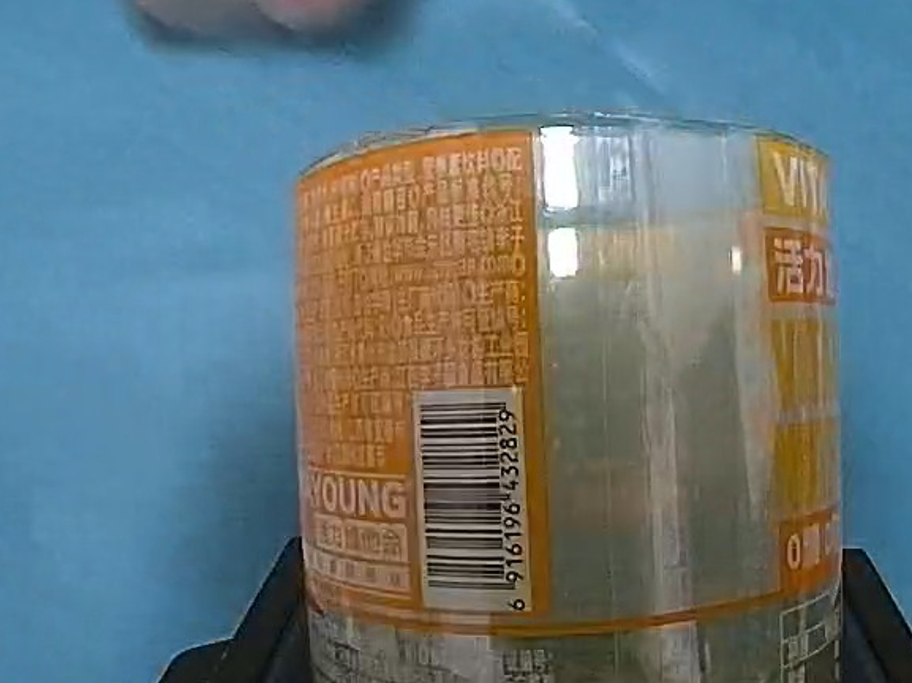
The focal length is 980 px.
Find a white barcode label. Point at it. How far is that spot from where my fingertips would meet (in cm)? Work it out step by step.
Where the fingertips would meet: pixel (578, 574), depth ≈ 13.1 cm
White barcode label: pixel (470, 435), depth ≈ 7.1 cm
Forward = object depth − fingertip depth = 7.1 − 13.1 = -6.0 cm
Right of the fingertips ≈ -0.8 cm
Down from the fingertips ≈ -2.6 cm
Total distance = √(forward² + right² + down²) = √((-6.0)² + (-0.8)² + (-2.6)²) = 6.6 cm
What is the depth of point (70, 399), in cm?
16.3
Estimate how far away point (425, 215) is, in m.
0.073
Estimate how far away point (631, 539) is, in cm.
7.1
